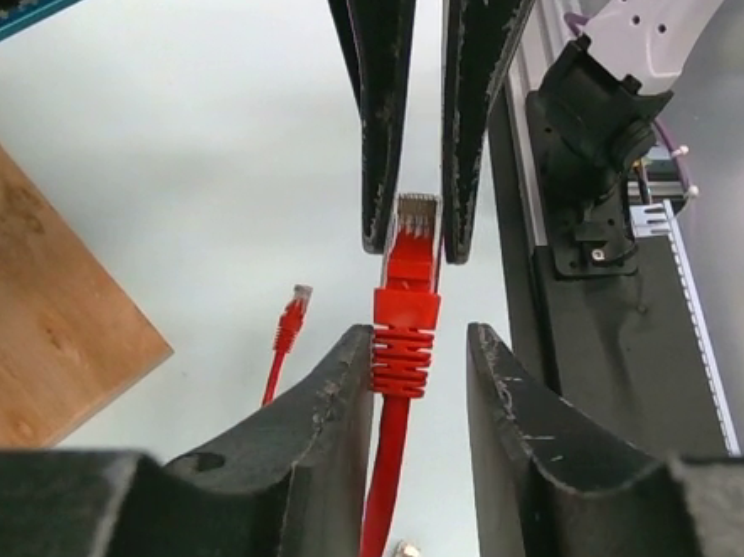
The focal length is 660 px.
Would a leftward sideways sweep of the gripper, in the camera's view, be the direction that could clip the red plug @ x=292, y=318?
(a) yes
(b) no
a

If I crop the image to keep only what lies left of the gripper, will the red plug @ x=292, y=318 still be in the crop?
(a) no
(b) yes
b

